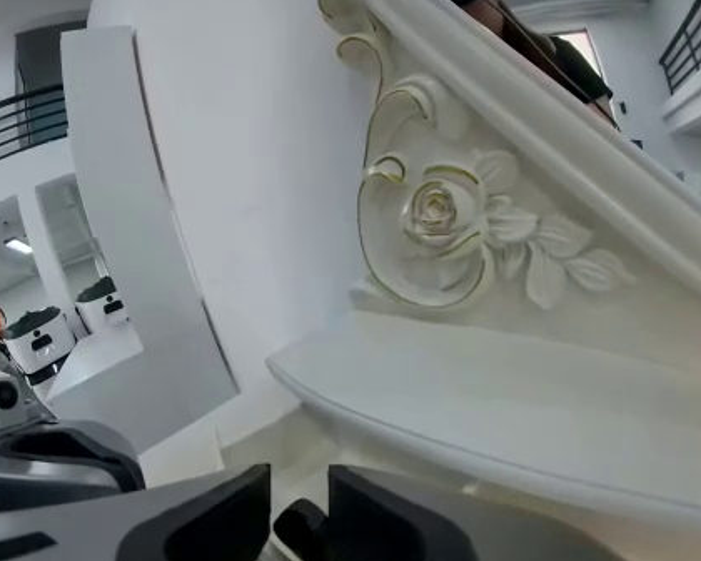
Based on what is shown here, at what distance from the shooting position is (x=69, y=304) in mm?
1354

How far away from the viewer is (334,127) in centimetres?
28.0

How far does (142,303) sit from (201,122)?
1.761 feet

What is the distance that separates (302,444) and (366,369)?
0.298 ft

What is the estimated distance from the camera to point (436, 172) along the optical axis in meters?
0.186

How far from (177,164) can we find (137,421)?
0.810 meters

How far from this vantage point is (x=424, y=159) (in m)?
0.194

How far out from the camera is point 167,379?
645mm

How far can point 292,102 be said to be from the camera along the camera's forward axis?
0.304 metres

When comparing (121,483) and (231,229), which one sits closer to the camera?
(121,483)

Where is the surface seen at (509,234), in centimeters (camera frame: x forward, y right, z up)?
(17.2, 11.2, 3.5)

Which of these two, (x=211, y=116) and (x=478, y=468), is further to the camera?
(x=211, y=116)

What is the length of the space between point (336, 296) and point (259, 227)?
19.2 cm

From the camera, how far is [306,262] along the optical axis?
1.222ft

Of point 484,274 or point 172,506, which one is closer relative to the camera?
point 172,506

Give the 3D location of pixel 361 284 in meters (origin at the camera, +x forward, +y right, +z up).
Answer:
(0.272, 0.012, -0.004)

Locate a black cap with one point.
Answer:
[306,553]

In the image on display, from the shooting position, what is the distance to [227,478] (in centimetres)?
6.6
